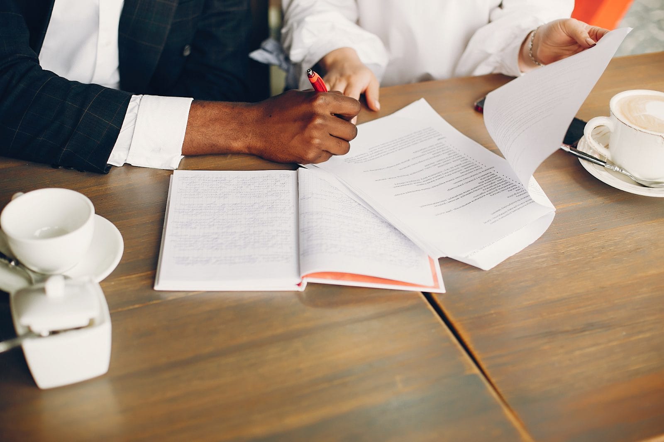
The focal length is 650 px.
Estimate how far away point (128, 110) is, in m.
0.824
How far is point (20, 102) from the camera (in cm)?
80.8
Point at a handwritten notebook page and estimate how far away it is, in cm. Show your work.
Position in the image: (230, 231)
Opposite edges: (162, 246), (295, 217)
Apparent span = sqrt((295 - 162)^2 + (246 - 217)^2) = 136 px
True span: about 14.9 cm
Depth = focal length * true span / apparent span = 650 * 14.9 / 136 = 71.2 cm
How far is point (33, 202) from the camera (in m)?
0.620
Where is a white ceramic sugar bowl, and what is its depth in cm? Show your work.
Position in the image: (62, 329)
Opposite edges: (48, 279), (78, 381)
Apparent span = sqrt((78 - 48)^2 + (381 - 279)^2) = 106 px
True span: about 9.2 cm
Depth = focal length * true span / apparent span = 650 * 9.2 / 106 = 56.4 cm
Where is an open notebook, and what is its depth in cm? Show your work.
Position in the image: (281, 236)
Opposite edges: (164, 222), (437, 260)
Apparent span = sqrt((437 - 164)^2 + (260 - 222)^2) = 276 px
True span: about 29.8 cm
Depth = focal length * true span / apparent span = 650 * 29.8 / 276 = 70.2 cm
